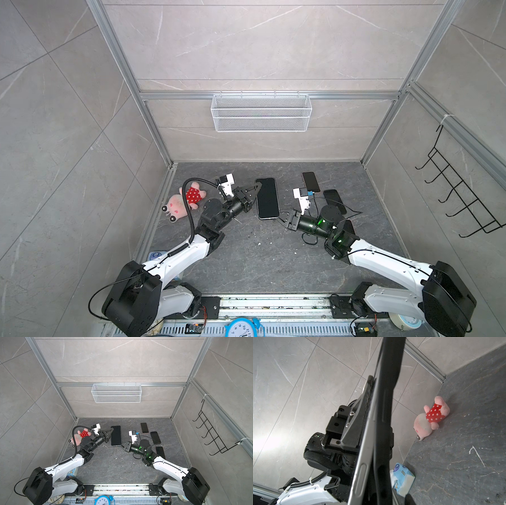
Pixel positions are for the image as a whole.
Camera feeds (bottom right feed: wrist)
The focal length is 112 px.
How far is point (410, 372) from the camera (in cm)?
69.6
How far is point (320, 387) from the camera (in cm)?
58.6
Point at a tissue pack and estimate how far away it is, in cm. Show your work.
Pixel: (402, 480)
Edge pixels: (394, 488), (407, 468)
Span in the image = √((407 − 394)² + (488 − 468)²) = 24 px
Actual span ≈ 10.5 cm
Depth = focal length × actual span ÷ span in the image = 112 × 10.5 ÷ 24 = 49.0 cm
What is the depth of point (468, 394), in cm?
44.4
